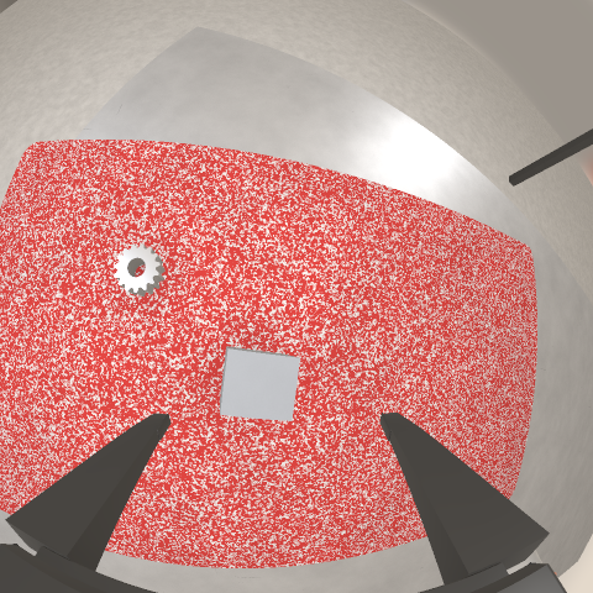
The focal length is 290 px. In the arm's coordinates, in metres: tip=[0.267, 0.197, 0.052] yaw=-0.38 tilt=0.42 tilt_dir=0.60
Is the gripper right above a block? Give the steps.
Block: at (258, 384)
Where the gripper would land: (263, 408)
Gap right in the image ≈ -0.002 m
Gap up in the image ≈ 0.014 m
Image right, in the arm's axes = (cos(yaw), sin(yaw)) = (cos(-0.38), sin(-0.38)) = (0.929, -0.371)
Image up, in the arm's axes = (-sin(yaw), cos(yaw)) = (0.371, 0.929)
Move = gap right × image right + gap up × image up = -0.002 × (0.929, -0.371) + 0.014 × (0.371, 0.929) = (0.003, 0.014) m
Target = tip + move = (0.267, 0.197) + (0.003, 0.014) = (0.270, 0.211) m
Distance to move = √(0.003² + 0.014²) = 0.014 m
Lined up (within 0.02 m)? 0.014 < 0.02, so yes
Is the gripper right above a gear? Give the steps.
Gear: at (131, 267)
Where the gripper would land: (263, 408)
Gap right in the image ≈ -0.088 m
Gap up in the image ≈ 0.089 m
Image right, in the arm's axes = (cos(yaw), sin(yaw)) = (cos(-0.38), sin(-0.38)) = (0.929, -0.371)
Image up, in the arm's axes = (-sin(yaw), cos(yaw)) = (0.371, 0.929)
Move = gap right × image right + gap up × image up = -0.088 × (0.929, -0.371) + 0.089 × (0.371, 0.929) = (-0.049, 0.115) m
Target = tip + move = (0.267, 0.197) + (-0.049, 0.115) = (0.218, 0.312) m
Distance to move = √((-0.049)² + 0.115²) = 0.125 m
Lined up (within 0.02 m)? 0.125 ≥ 0.02, so no
